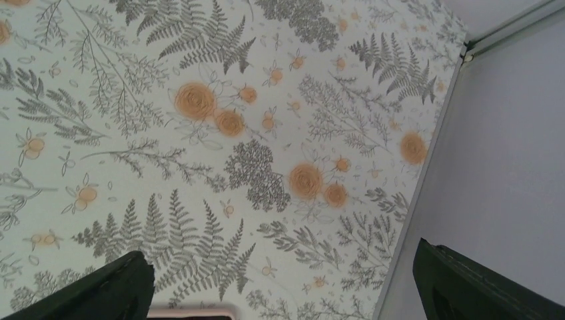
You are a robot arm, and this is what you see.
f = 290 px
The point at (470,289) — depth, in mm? 72 mm
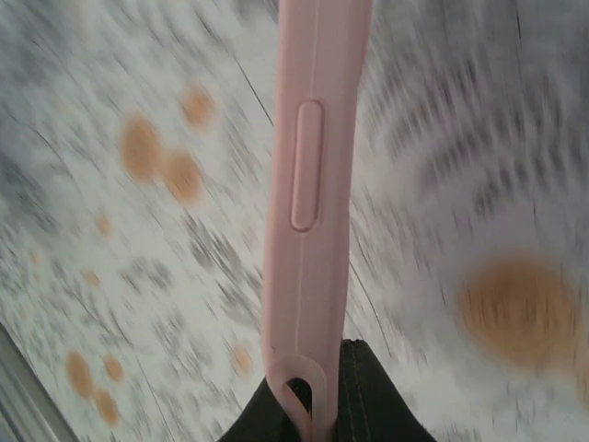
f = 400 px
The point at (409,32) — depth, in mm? 141 mm
